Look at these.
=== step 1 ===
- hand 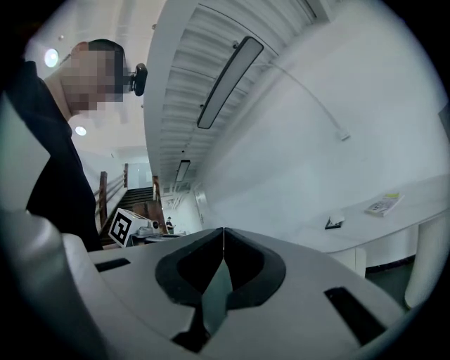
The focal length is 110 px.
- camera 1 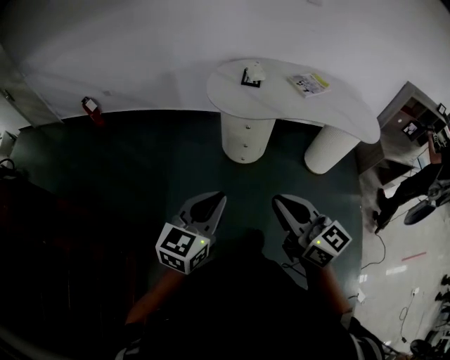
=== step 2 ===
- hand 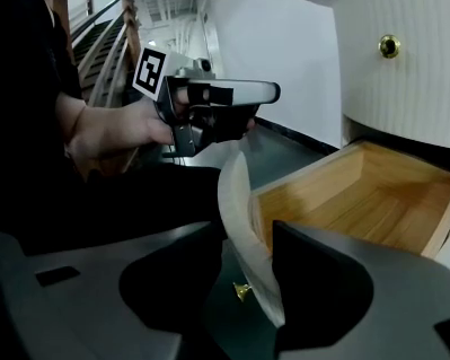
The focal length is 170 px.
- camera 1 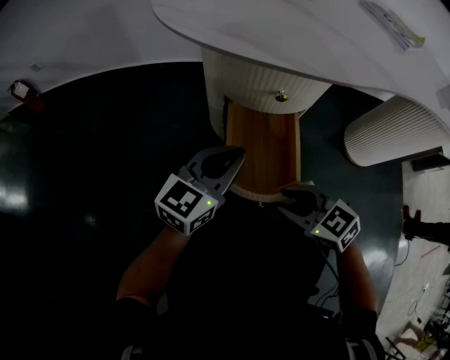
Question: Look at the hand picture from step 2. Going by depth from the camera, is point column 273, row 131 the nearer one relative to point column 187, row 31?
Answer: Yes.

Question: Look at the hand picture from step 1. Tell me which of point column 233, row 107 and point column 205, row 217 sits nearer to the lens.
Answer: Point column 233, row 107.

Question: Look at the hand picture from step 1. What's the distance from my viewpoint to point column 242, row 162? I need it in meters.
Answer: ~1.70 m.

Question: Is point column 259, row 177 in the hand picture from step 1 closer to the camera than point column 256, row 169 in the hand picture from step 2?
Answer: No.

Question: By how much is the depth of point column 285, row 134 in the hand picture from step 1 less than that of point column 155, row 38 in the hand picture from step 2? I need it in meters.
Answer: 2.90 m.

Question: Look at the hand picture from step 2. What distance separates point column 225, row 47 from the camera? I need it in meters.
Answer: ~2.12 m.

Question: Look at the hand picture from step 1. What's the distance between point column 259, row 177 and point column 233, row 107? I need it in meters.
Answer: ~1.30 m.

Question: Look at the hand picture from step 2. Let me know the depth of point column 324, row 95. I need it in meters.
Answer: ~0.79 m.

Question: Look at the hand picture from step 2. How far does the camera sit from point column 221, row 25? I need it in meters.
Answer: ~1.89 m.

